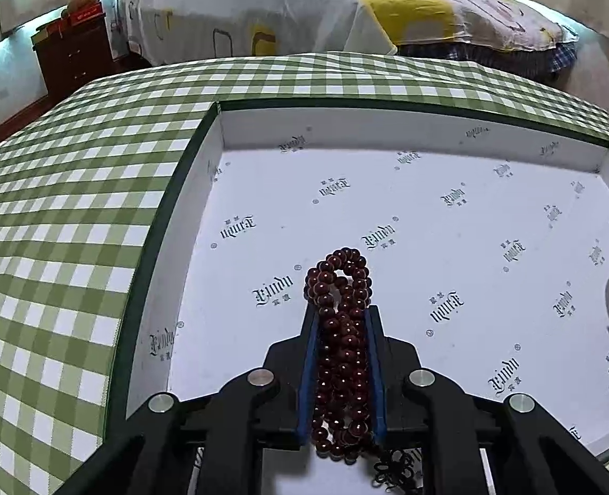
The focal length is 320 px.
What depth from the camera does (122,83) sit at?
372 millimetres

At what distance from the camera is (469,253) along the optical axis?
15.3 cm

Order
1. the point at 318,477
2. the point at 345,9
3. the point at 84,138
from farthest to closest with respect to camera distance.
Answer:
the point at 345,9
the point at 84,138
the point at 318,477

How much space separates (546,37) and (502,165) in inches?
44.76

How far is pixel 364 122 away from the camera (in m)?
0.195

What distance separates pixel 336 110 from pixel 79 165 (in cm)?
20.9

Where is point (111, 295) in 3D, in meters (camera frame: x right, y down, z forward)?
(-0.099, 0.025, 0.143)

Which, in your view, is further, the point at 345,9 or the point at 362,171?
the point at 345,9

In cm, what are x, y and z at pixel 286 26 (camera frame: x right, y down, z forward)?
(-4.2, -36.9, 45.6)

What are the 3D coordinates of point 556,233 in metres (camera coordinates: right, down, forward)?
(0.158, -0.008, 0.160)

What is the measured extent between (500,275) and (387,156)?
4.14 inches

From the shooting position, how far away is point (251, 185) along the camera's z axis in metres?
0.186

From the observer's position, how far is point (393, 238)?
16.0 centimetres

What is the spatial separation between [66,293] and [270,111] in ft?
0.537

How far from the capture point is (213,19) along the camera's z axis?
603 mm

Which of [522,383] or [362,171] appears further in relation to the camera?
[362,171]

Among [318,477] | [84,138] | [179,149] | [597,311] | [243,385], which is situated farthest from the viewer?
[84,138]

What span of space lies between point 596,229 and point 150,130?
354mm

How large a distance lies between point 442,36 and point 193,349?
580 mm

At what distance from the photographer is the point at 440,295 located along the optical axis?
139 mm

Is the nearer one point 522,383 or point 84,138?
point 522,383

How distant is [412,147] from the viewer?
0.205 metres

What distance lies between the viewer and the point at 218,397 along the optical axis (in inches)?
2.73
